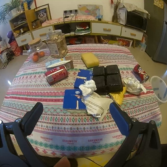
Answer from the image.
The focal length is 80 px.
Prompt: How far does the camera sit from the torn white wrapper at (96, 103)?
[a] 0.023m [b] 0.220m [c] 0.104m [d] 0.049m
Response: b

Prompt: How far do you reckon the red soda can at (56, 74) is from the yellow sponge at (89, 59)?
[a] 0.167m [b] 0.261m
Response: a

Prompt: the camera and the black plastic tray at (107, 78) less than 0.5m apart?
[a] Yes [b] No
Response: a

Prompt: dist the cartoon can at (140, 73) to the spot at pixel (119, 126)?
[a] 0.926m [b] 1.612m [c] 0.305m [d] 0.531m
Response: c

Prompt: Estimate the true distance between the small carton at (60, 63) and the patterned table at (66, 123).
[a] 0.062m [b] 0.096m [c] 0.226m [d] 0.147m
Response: c

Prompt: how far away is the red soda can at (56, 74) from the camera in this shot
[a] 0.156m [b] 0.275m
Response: b

